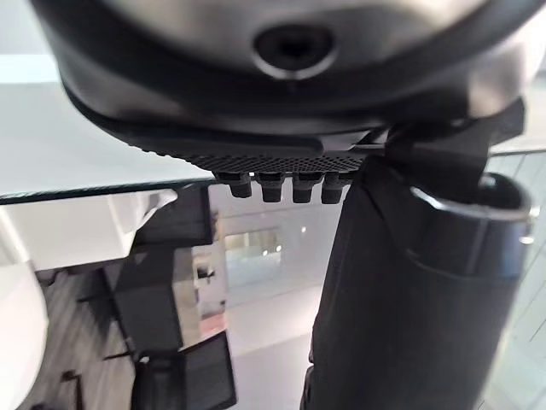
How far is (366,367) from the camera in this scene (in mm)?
61

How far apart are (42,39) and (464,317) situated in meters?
0.332

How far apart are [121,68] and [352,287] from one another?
0.213 ft

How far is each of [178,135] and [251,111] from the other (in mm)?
19

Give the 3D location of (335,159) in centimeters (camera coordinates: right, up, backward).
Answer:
(1.5, 1.7, -7.5)

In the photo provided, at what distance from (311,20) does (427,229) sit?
4.1cm

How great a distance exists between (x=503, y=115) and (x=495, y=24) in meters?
0.022

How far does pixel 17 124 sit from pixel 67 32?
0.226 metres

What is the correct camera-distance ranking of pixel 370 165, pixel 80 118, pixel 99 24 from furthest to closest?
pixel 80 118 > pixel 370 165 > pixel 99 24

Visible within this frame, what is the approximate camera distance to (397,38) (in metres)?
0.040

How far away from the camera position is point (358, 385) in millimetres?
64

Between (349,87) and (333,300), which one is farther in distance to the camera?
(333,300)

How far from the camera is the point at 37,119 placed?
188 millimetres

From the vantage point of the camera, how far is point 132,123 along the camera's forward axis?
5.4cm

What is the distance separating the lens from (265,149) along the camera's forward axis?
0.204 ft

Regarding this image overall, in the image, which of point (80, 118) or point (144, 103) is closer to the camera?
point (144, 103)

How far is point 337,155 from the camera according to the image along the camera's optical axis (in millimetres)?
72

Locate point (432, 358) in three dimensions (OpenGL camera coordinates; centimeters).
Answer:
(3.0, -2.8, -5.1)

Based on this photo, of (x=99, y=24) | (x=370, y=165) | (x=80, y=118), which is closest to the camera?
(x=99, y=24)

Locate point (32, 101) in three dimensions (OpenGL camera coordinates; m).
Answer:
(-0.185, 0.087, -0.182)

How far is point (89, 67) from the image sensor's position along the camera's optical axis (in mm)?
43

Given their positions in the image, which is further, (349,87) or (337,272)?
(337,272)

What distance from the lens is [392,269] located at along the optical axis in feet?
0.179
